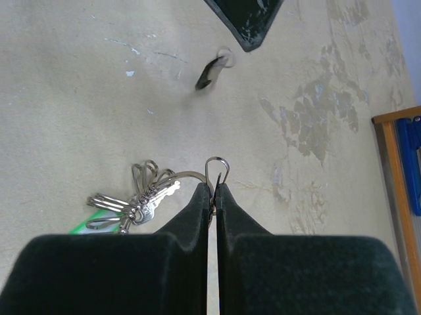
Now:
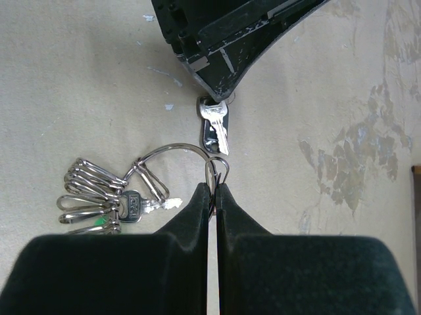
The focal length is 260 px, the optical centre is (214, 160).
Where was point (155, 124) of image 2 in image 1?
[118, 89]
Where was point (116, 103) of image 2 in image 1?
[79, 72]
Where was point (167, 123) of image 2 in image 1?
[130, 88]
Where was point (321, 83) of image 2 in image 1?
[272, 45]
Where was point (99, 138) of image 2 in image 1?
[66, 105]
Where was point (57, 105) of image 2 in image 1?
[21, 76]
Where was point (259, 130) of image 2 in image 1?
[219, 90]
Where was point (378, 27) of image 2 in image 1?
out of view
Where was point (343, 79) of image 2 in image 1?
[293, 41]
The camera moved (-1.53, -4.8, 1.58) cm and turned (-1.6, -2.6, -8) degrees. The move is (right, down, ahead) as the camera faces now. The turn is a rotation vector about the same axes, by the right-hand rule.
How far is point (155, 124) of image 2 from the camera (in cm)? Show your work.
Match in image 1: (118, 89)
Lens distortion: small
With the camera's turn undone = (118, 89) rotated by (1.6, 2.6, 8) degrees = (142, 70)
Parallax in y = 70 − 124 = -54 px
Pixels from centre = 70 − 160 = -90 px
Depth = (focal length × move down − pixels from centre × move ahead) ÷ parallax = (260 × (-4.8) − (-90) × 1.58) ÷ (-54) = (-1248 − (-142.2)) ÷ (-54) = -1105.8 ÷ (-54) = 20.5 cm
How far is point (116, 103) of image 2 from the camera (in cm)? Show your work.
Match in image 1: (79, 72)
Lens distortion: small
With the camera's turn undone = (79, 72) rotated by (1.6, 2.6, 8) degrees = (106, 49)
Parallax in y = 49 − 103 = -54 px
Pixels from centre = 49 − 160 = -111 px
Depth = (focal length × move down − pixels from centre × move ahead) ÷ parallax = (260 × (-4.8) − (-111) × 1.58) ÷ (-54) = (-1248 − (-175.38)) ÷ (-54) = -1072.62 ÷ (-54) = 19.9 cm
